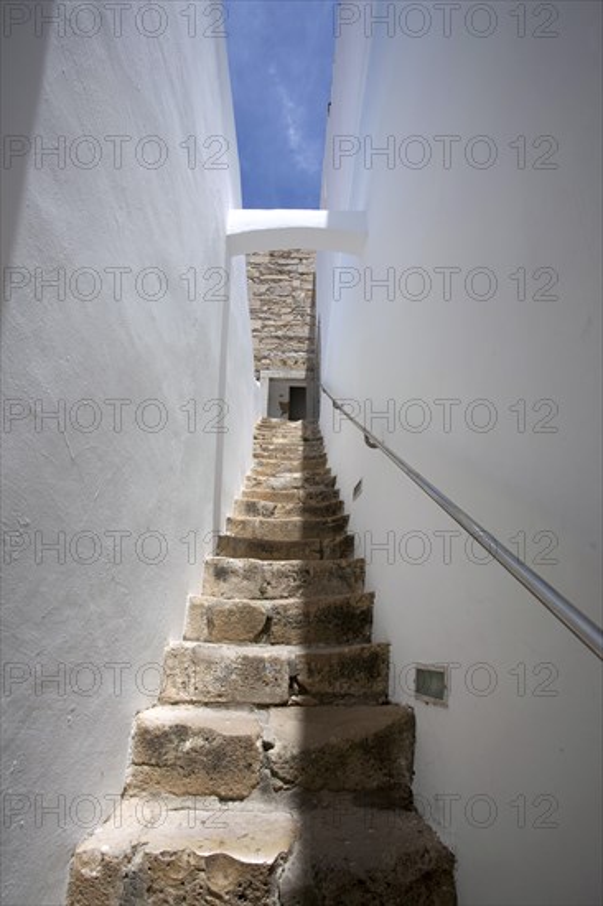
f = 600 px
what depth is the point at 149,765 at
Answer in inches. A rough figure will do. It's 95 inches away.
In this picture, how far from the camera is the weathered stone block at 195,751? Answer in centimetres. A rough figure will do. Somewhere near 242 centimetres.
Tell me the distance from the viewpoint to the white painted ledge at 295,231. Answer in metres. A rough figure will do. Its depth is about 4.40 metres.
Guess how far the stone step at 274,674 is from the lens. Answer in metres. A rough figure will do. About 2.78 metres.
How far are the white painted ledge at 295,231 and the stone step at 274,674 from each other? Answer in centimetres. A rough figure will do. They're about 310 centimetres apart.
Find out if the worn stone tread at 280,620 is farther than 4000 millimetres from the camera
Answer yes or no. no
